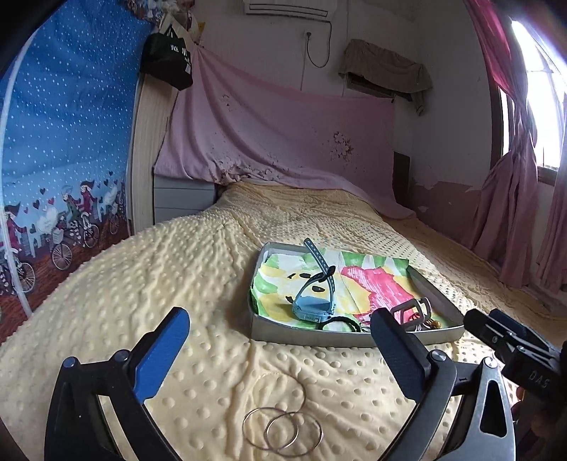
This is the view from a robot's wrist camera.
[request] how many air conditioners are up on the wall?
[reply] just one
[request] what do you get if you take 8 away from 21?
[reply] 13
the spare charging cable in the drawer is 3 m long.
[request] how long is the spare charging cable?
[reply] 3 m
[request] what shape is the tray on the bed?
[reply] it's a rectangle with rounded corners.
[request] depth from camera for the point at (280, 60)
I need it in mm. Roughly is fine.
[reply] 1279
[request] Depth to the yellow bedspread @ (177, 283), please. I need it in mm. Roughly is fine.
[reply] 288
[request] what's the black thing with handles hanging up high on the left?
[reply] it's a black bag.
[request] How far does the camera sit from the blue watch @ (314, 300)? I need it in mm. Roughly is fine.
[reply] 294
